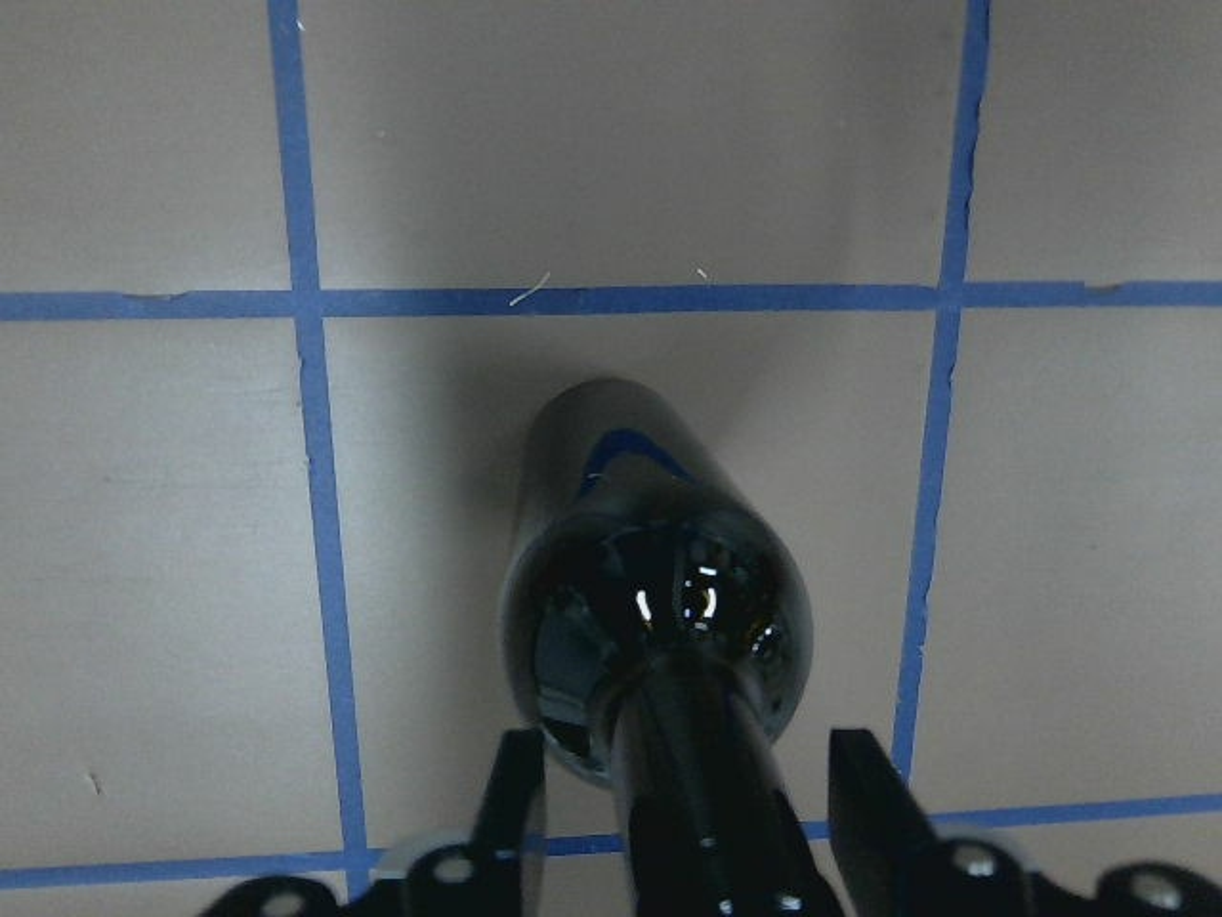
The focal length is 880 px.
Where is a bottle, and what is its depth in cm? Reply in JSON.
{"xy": [655, 616], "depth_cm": 17.7}
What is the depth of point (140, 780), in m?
0.364
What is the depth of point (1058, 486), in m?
0.364
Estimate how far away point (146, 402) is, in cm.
32.3
